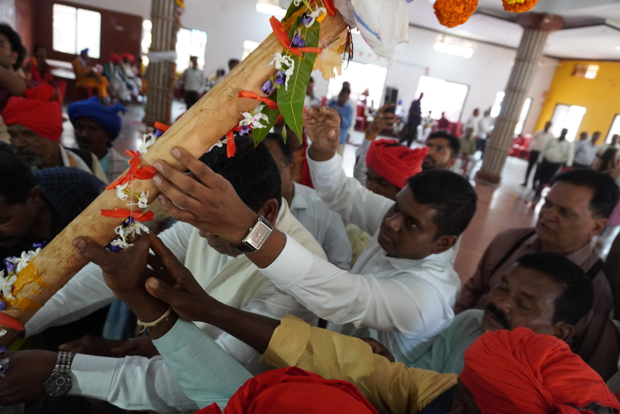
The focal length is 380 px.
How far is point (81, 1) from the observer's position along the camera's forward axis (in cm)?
1347

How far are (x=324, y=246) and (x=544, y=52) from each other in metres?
18.7

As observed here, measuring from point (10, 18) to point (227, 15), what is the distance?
23.2 feet

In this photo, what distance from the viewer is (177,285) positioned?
3.34ft

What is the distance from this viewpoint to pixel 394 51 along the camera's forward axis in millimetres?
796

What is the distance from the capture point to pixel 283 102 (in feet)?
2.63

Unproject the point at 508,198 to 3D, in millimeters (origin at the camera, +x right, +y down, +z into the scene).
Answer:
(4736, -209, 9077)

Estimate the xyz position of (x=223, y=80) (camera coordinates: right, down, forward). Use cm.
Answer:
(-19, -27, 82)

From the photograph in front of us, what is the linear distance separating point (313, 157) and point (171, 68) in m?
7.44

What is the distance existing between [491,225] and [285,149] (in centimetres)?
549

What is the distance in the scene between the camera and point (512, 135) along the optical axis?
986cm

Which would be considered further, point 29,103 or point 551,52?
point 551,52

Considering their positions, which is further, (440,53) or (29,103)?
(440,53)

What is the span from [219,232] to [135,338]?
28.2 inches

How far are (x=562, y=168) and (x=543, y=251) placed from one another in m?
10.1

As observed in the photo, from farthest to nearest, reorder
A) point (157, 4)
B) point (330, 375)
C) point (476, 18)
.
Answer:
point (476, 18) > point (157, 4) > point (330, 375)

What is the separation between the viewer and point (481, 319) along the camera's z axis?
1.66 metres

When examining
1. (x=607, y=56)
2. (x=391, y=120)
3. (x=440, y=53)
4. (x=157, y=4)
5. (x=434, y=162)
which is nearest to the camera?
(x=391, y=120)

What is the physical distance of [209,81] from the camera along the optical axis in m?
14.4

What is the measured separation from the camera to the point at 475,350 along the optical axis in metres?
1.00

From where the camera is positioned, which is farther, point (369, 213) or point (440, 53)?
point (440, 53)

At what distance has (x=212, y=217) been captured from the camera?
859 mm

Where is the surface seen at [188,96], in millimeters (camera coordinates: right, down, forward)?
(-3176, -2889, 9949)
